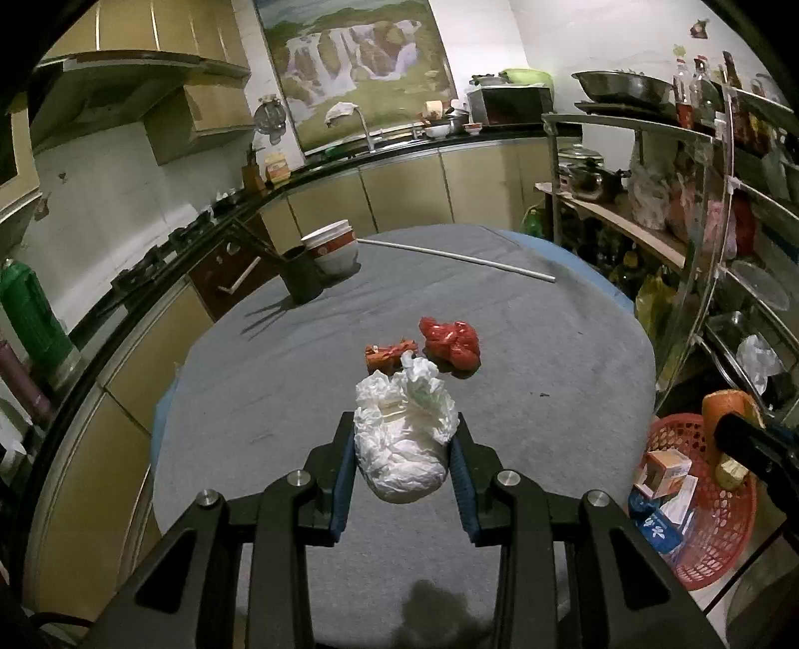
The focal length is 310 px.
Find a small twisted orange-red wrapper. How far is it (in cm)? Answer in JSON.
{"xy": [387, 353], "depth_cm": 39.6}
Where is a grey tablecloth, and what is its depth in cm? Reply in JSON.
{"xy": [549, 350], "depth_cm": 36.0}
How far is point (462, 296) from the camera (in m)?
0.498
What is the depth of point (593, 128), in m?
1.066
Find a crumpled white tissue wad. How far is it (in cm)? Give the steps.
Location: (402, 434)
Edges: (355, 429), (457, 429)
Apparent size = 457 - 355 = 102 px
True size ≈ 3.6 cm
Distance = focal length * true size / apparent size = 310 * 3.6 / 102 = 10.9 cm
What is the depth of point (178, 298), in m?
0.670
